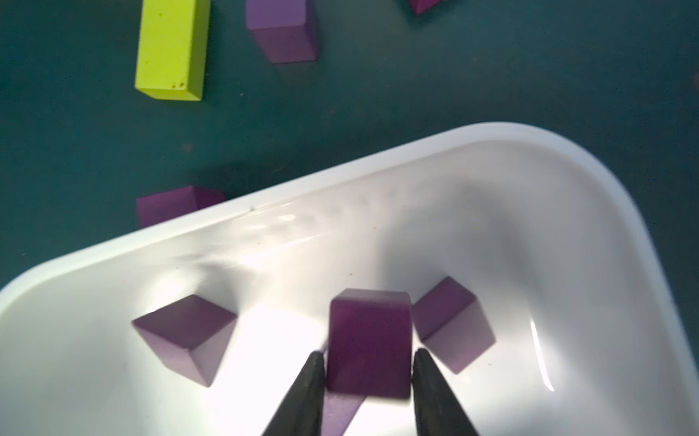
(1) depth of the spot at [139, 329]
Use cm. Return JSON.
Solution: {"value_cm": 13.0}
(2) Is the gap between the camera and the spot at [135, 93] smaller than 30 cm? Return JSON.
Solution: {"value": true}
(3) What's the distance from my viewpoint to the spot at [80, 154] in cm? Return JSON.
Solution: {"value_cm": 17.5}
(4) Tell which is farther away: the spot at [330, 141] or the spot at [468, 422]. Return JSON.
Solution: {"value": "spot at [330, 141]"}
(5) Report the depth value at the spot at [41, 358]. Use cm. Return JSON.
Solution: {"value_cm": 12.2}
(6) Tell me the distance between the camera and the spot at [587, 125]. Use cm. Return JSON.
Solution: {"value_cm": 15.0}
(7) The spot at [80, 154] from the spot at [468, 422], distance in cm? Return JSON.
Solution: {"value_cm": 23.6}
